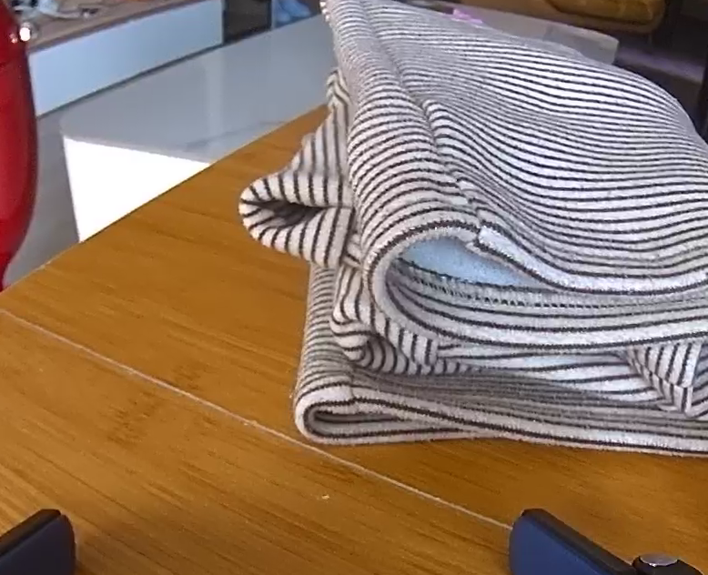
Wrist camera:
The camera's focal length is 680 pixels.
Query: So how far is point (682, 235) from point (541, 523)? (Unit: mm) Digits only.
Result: 88
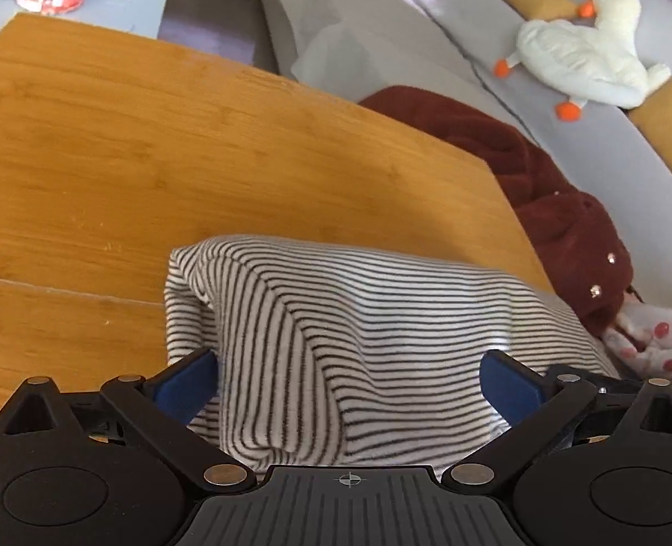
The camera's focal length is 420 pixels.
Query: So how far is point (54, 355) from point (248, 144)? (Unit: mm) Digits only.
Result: 202
